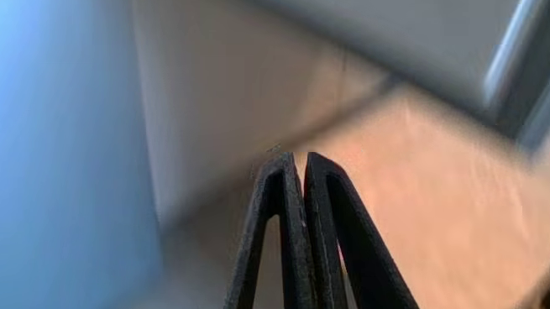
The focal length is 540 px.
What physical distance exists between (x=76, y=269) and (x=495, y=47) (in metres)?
0.817

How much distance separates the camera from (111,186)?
2.927 ft

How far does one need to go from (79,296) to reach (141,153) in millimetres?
308

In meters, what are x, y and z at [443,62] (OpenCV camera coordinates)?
(0.110, -0.060, 0.367)

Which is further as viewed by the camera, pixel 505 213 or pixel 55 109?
pixel 505 213

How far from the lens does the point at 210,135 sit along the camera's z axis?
113.7 centimetres

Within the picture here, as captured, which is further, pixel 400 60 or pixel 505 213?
pixel 505 213

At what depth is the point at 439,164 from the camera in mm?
1565

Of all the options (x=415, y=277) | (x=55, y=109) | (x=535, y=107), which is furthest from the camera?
(x=415, y=277)

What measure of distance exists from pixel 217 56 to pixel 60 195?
384 mm

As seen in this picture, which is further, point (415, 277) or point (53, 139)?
point (415, 277)

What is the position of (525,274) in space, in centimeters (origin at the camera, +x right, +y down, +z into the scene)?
(59.9, 28.9, 131.9)

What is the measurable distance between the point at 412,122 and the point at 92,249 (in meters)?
1.083

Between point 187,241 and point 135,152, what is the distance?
43.2 cm

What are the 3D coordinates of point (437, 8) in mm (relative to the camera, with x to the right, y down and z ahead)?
(100, -90, 350)

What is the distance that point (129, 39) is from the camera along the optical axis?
2.534 ft

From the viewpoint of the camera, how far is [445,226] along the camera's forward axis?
4.607 feet

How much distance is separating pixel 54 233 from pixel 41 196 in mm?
83

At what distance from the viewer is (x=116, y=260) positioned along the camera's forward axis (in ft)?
3.305

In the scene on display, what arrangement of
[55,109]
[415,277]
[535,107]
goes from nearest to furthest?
[535,107], [55,109], [415,277]

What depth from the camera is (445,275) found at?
4.228ft

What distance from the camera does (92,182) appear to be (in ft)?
2.815

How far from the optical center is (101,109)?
31.32 inches
